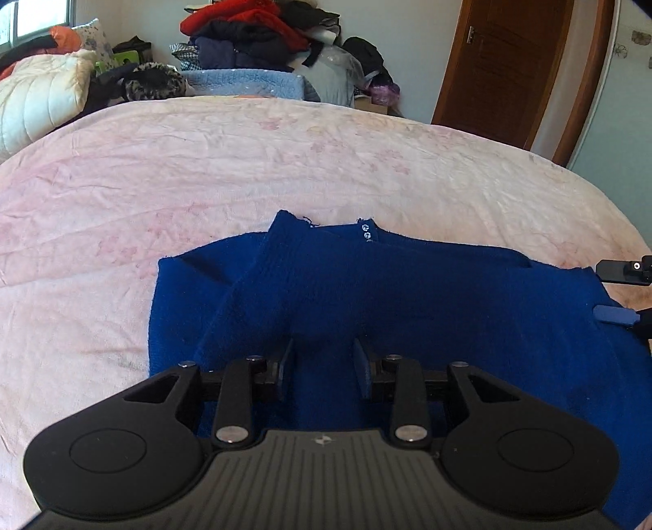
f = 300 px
Query: Estimate, in the real 3D scene, the distance from the spot at pixel (426, 83) to the spot at pixel (564, 234). Report lengths in mm. Return JSON.
Result: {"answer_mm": 2043}
Query: Depth reading at the wooden door at (501, 69)? Report lengths in mm. Return JSON.
Result: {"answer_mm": 1571}
Query: depth of the spot at pixel (165, 373)
Report lengths in mm. Return JSON.
Result: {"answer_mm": 85}
Query: Give a pixel on the pink bedspread, and its distance along the optical axis in mm. Return JSON.
Result: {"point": [244, 162], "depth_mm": 298}
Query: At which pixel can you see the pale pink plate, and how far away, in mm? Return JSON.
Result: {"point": null, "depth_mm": null}
Query: Locate the light blue blanket with one point. Return JSON.
Result: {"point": [244, 82]}
